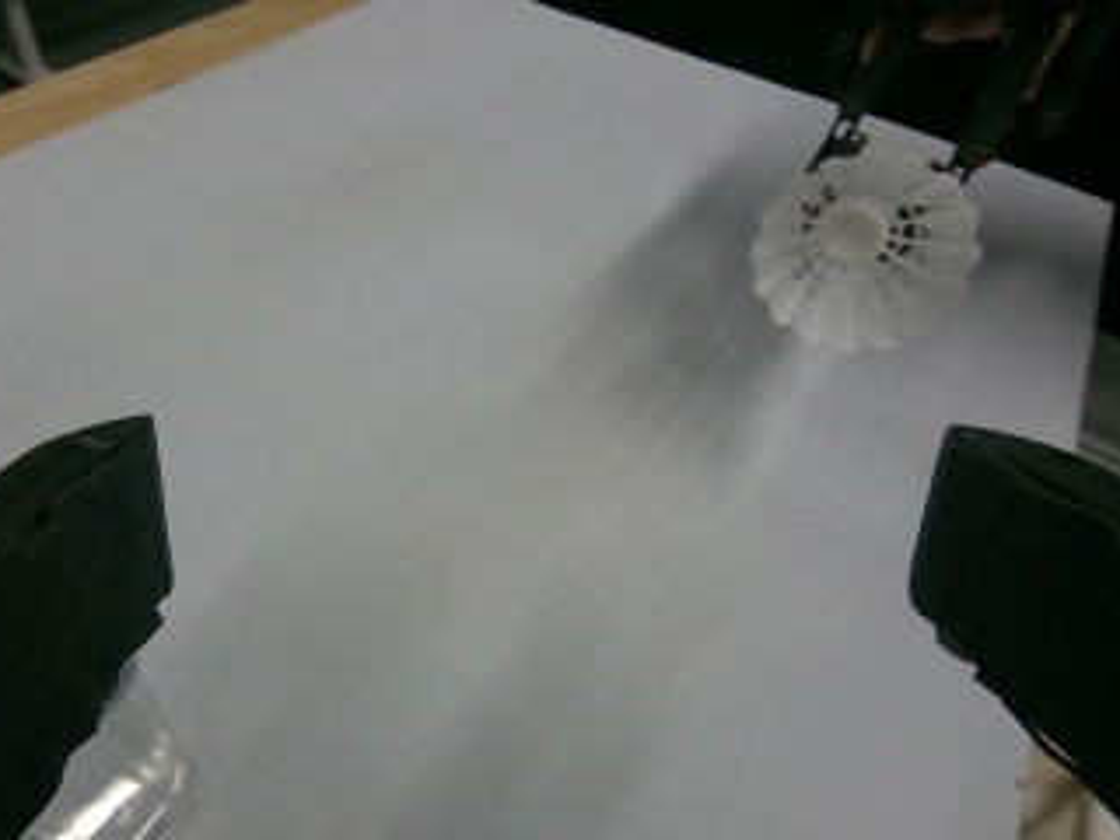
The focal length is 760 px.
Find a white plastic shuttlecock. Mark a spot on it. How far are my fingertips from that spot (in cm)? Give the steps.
Where the fingertips would meet: pixel (534, 471), depth ≈ 11.4 cm
White plastic shuttlecock: pixel (862, 250), depth ≈ 27.2 cm
Ahead = object depth − fingertip depth = 27.2 − 11.4 = 15.8 cm
Right of the fingertips ≈ 13.2 cm
Down from the fingertips ≈ -6.9 cm
Distance = √(ahead² + right² + down²) = √(15.8² + 13.2² + (-6.9)²) = 21.7 cm
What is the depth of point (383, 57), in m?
0.50
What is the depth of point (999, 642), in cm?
7.6
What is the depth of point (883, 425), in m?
0.32
